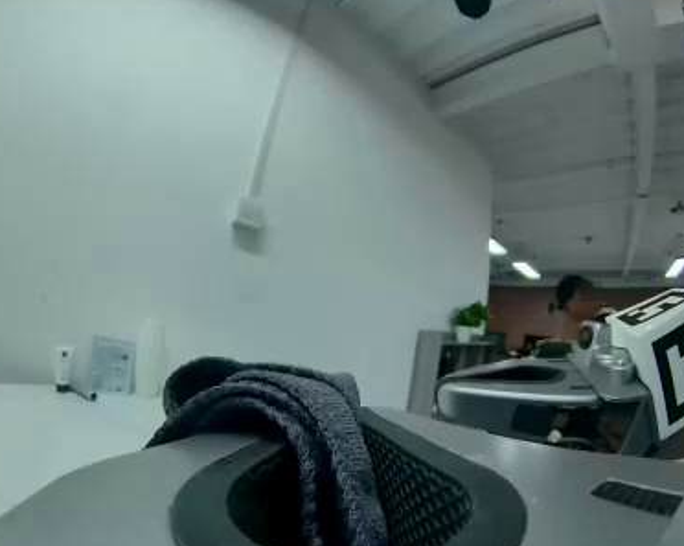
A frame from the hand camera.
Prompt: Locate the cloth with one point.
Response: x=309, y=436

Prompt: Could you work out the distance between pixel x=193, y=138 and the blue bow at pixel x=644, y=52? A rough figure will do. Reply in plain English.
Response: No blue bow in view, so I can't say.

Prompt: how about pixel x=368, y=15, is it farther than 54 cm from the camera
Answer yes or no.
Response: yes

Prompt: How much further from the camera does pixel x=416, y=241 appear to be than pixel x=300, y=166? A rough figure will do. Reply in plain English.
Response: The additional distance from the camera to pixel x=416, y=241, beyond pixel x=300, y=166, is 45 cm.

